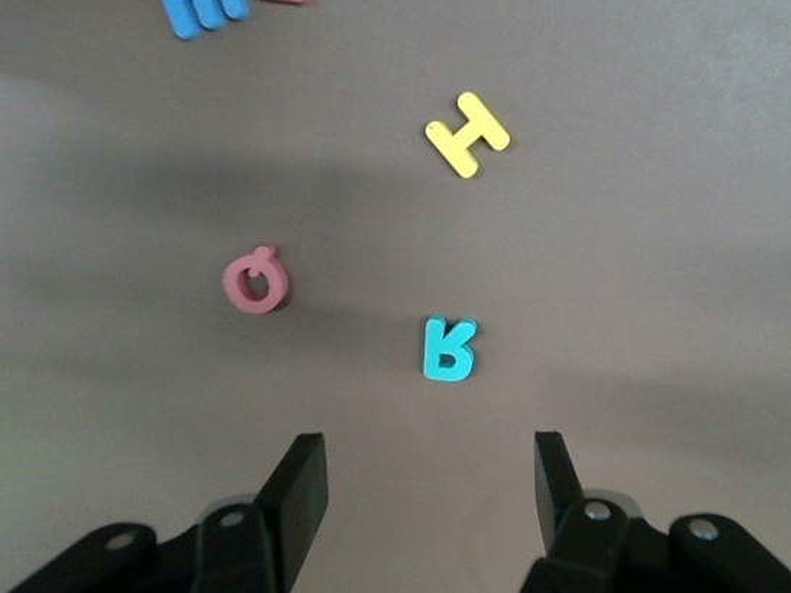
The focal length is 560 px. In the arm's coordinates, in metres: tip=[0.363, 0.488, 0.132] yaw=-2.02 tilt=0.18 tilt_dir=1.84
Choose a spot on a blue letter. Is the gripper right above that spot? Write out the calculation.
Blue letter: pixel (442, 345)
Where the gripper would land: (477, 305)
Error right in the image ≈ -0.017 m
Error up in the image ≈ -0.019 m
Image right, in the arm's axes = (cos(yaw), sin(yaw)) = (cos(-2.02), sin(-2.02)) = (-0.434, -0.901)
Image up, in the arm's axes = (-sin(yaw), cos(yaw)) = (0.901, -0.434)
Move = error right × image right + error up × image up = -0.017 × (-0.434, -0.901) + (-0.019) × (0.901, -0.434) = (-0.010, 0.024) m
New position = tip + move = (0.363, 0.488) + (-0.010, 0.024) = (0.353, 0.512) m
Length of the move = √((-0.010)² + 0.024²) = 0.026 m
Lined up (within 0.02 m)? 0.026 ≥ 0.02, so no
